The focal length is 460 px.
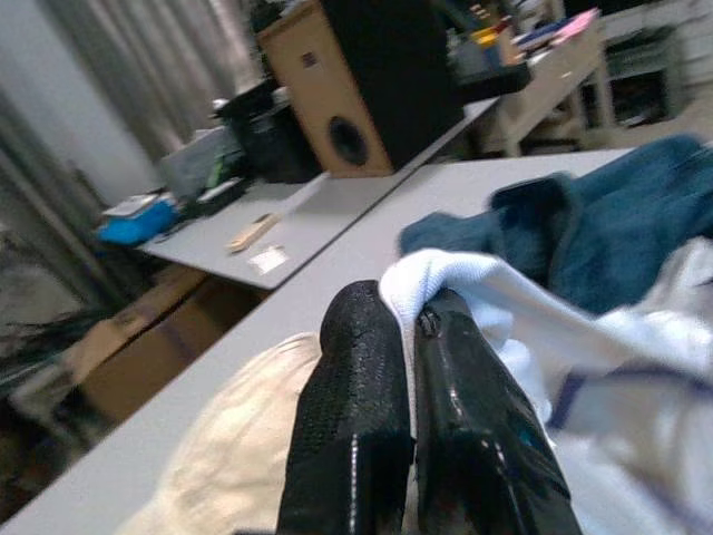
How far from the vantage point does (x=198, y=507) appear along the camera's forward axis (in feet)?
1.01

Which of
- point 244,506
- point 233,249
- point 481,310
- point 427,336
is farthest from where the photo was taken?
point 233,249

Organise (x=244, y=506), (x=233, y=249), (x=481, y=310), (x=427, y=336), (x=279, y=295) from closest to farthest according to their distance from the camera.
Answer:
(x=427, y=336), (x=481, y=310), (x=244, y=506), (x=279, y=295), (x=233, y=249)

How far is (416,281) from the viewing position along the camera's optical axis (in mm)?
86

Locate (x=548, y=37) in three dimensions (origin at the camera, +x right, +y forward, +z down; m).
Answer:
(0.527, 1.179, -0.624)

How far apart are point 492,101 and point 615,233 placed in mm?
753

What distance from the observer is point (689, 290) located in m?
0.33

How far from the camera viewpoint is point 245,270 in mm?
837

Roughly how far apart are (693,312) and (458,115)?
75.9 centimetres

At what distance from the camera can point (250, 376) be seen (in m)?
0.37

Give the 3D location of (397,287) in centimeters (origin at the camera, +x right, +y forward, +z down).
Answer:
(0.8, 8.5, 0.3)

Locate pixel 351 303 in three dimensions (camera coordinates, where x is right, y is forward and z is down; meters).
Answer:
(0.000, 0.082, 0.006)

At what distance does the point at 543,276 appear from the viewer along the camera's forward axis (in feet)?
1.07

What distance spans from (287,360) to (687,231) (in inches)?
13.07

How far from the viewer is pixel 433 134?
0.95m

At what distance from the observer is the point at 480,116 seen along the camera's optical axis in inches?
39.41

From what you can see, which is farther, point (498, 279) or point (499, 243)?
point (499, 243)

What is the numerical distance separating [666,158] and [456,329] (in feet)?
1.53

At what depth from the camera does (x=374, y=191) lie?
877 millimetres

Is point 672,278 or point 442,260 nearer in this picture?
point 442,260

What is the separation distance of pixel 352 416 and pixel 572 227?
0.961 ft

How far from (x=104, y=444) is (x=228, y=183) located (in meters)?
0.89
